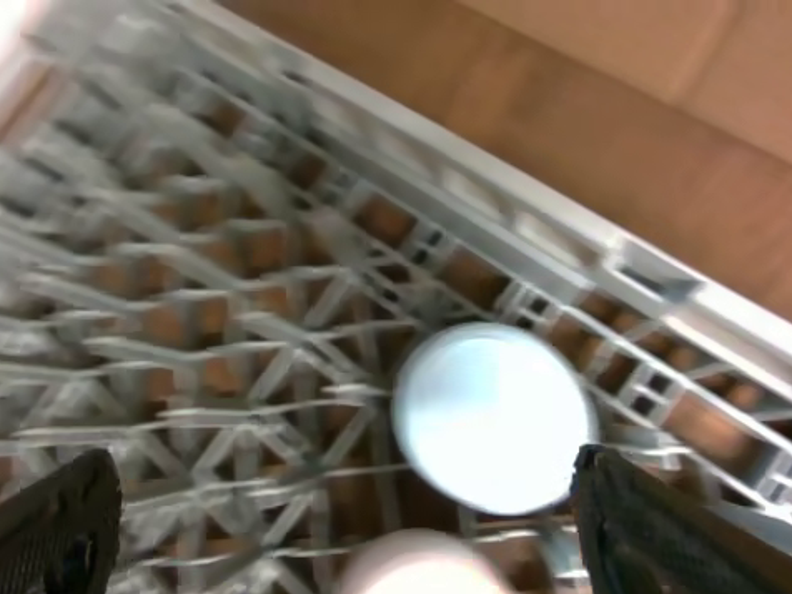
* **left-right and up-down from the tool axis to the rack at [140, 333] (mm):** left by 122, down by 89
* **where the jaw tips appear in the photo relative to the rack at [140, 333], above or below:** below
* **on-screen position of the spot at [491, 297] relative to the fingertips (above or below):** above
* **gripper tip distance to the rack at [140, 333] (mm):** 270
